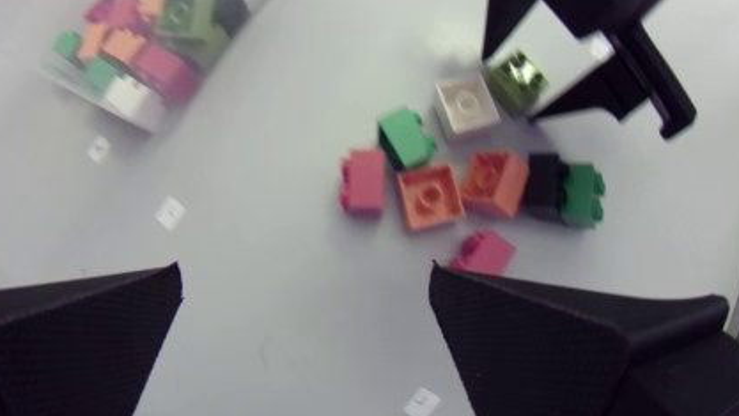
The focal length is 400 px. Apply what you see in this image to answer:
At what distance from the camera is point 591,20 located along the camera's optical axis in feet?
0.400

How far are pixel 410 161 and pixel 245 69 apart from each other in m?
0.136

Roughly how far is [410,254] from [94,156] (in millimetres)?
236

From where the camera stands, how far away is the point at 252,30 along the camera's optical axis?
26.4 cm

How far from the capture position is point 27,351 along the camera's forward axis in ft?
0.129

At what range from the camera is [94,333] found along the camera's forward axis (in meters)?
0.058

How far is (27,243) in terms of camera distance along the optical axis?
23.4cm

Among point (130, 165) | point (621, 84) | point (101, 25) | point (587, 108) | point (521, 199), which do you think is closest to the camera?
point (101, 25)

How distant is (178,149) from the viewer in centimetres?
24.8

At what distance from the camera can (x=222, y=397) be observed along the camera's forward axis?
22.0cm

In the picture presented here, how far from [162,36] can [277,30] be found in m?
0.097

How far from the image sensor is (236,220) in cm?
24.0

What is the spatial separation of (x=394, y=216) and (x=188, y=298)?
0.138 meters

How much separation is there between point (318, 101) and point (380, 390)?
0.185 meters

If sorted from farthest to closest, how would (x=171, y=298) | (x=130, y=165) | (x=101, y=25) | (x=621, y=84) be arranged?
1. (x=130, y=165)
2. (x=621, y=84)
3. (x=101, y=25)
4. (x=171, y=298)

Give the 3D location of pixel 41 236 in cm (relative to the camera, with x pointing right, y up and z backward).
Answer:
(-25.1, -2.9, -23.6)

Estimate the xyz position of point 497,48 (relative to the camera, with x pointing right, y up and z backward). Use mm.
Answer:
(85, 99, -235)

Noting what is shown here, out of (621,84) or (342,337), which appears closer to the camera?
(621,84)

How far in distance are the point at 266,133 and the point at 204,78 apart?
6.4 centimetres

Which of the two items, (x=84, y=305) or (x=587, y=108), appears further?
(x=587, y=108)

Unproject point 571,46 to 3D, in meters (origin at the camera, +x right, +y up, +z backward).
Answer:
(0.160, 0.117, -0.263)

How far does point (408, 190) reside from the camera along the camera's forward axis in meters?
0.227

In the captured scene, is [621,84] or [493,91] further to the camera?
[493,91]
